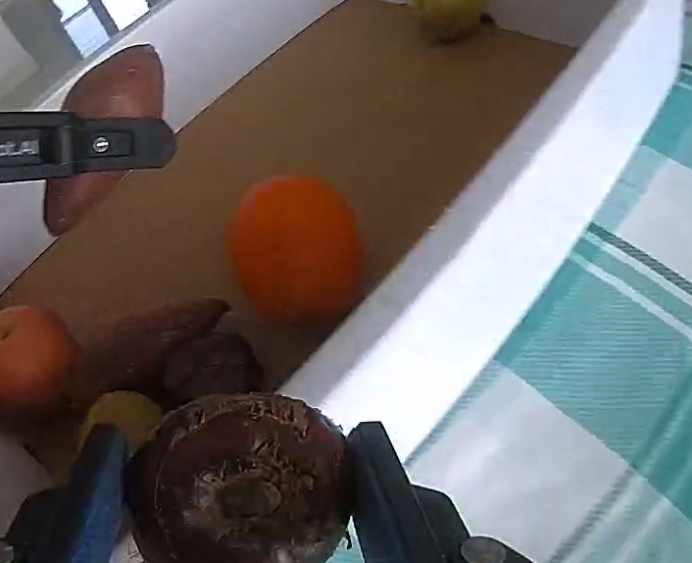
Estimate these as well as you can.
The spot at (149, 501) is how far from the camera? It's about 3.9 inches away.
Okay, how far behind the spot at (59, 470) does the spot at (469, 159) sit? Depth difference is 2.6 inches.
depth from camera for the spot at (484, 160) Looks like 13.9 inches.
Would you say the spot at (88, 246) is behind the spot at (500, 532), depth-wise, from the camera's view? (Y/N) Y
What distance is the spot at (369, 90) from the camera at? About 16.5 inches from the camera.
